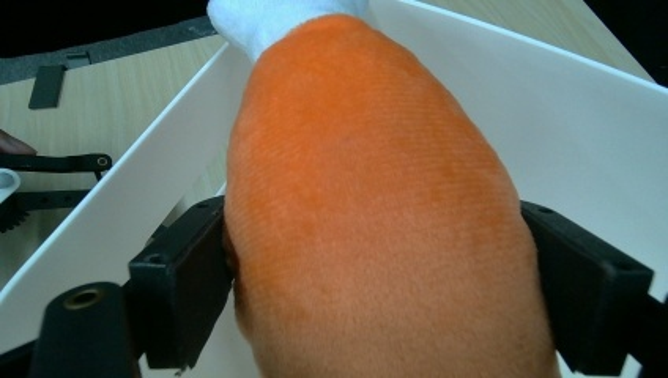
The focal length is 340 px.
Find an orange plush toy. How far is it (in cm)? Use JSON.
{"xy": [371, 213], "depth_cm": 6.3}
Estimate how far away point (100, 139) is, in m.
0.28
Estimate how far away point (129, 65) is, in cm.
31.0
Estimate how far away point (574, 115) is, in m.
0.15
